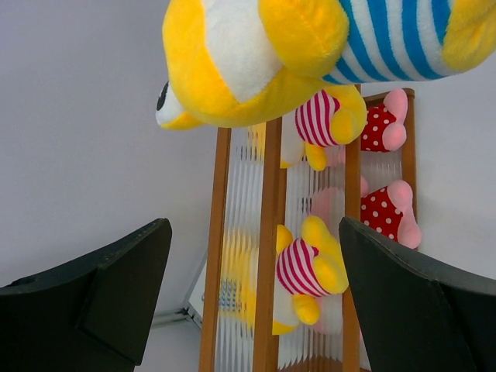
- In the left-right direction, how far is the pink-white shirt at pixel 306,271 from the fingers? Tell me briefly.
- Estimate: 6.5cm right.
